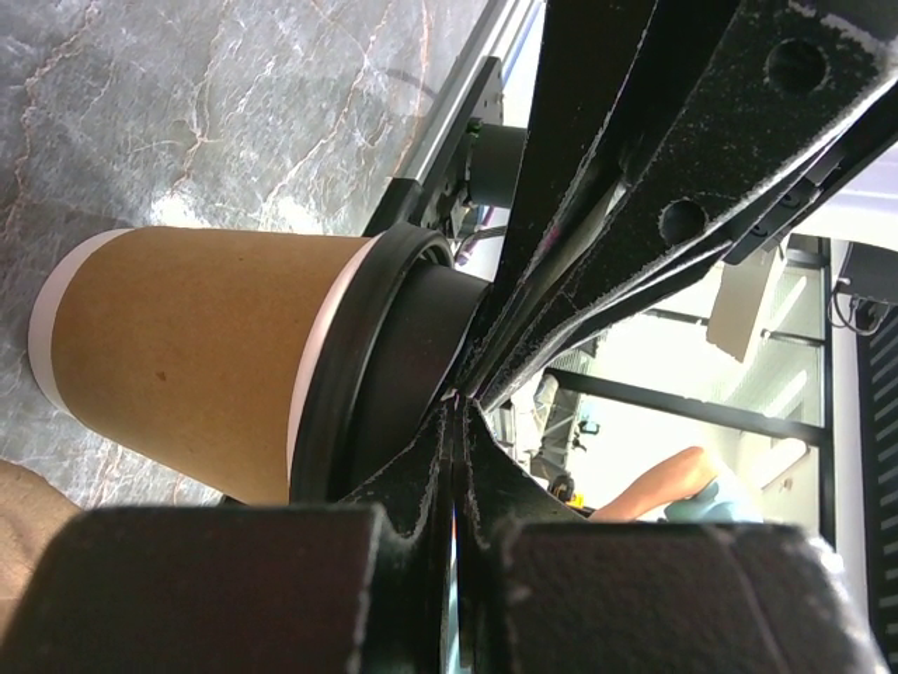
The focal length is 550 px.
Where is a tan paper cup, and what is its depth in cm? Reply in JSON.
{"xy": [170, 336], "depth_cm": 12.3}
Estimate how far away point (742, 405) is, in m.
3.88
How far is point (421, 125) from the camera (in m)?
0.36
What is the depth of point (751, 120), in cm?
8.5
